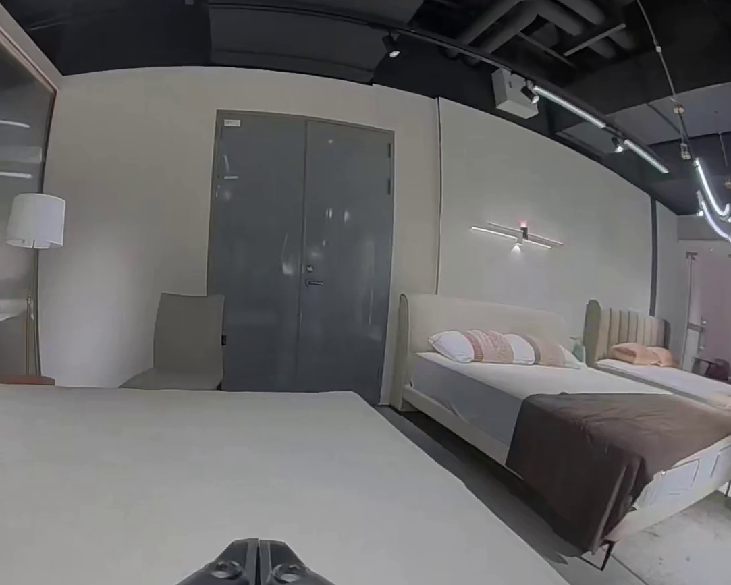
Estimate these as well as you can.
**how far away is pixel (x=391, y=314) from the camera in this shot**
3.20 m

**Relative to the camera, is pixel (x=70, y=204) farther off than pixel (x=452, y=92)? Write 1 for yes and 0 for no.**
0

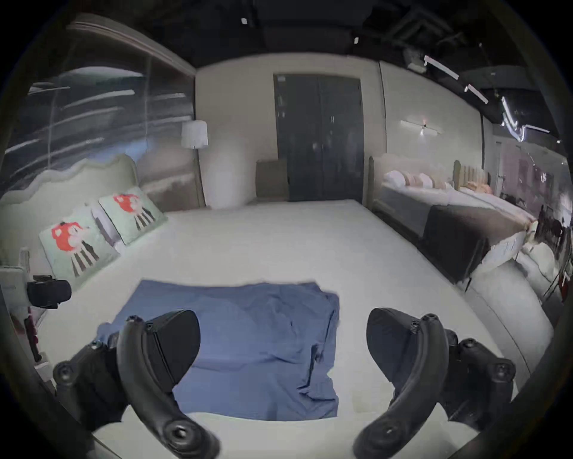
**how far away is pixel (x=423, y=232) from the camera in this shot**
1.37 m

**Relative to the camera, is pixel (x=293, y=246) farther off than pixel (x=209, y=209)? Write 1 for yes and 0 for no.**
0

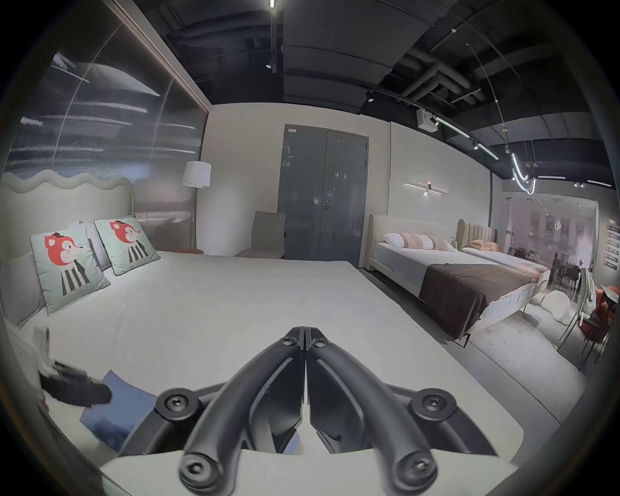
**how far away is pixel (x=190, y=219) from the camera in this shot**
2.41 m

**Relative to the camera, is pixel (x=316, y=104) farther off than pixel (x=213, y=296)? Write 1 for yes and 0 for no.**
1

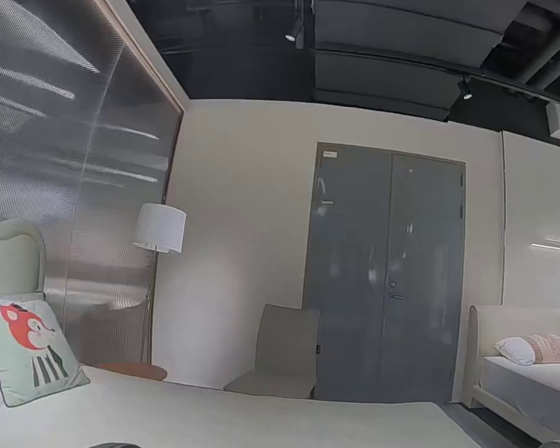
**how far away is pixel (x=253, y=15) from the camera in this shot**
3.28 m

